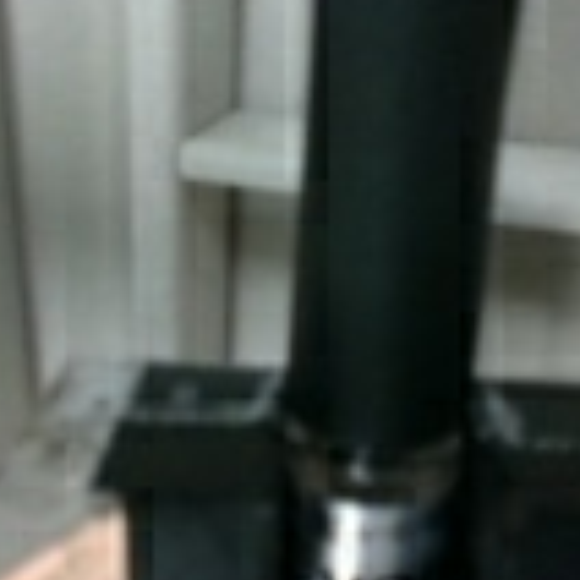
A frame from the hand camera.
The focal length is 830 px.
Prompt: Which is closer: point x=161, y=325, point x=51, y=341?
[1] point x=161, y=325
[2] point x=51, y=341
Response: [1] point x=161, y=325

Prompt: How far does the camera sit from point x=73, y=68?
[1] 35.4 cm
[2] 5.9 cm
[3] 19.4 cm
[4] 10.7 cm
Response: [4] 10.7 cm

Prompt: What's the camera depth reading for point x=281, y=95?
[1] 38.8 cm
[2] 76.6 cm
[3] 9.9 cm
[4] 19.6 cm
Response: [3] 9.9 cm

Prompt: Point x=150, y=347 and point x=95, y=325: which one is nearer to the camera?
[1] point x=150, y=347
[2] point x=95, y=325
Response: [1] point x=150, y=347

